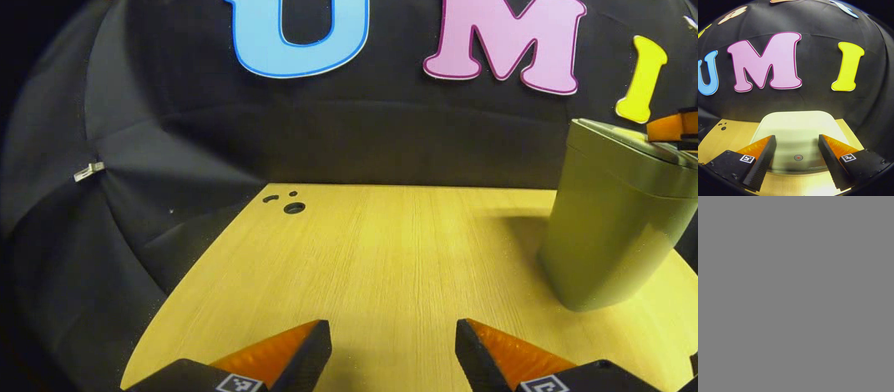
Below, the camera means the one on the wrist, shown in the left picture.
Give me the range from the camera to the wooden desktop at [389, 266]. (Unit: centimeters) 44.0 cm from the camera.
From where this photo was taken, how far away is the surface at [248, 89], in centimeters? Close to 53.0 cm.
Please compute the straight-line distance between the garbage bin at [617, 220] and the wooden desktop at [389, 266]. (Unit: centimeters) ~36.0 cm
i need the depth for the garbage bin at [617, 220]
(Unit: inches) Its depth is about 7.1 in.
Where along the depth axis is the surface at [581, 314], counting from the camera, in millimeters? It's about 257 mm away.
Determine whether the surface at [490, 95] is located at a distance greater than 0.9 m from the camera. nope
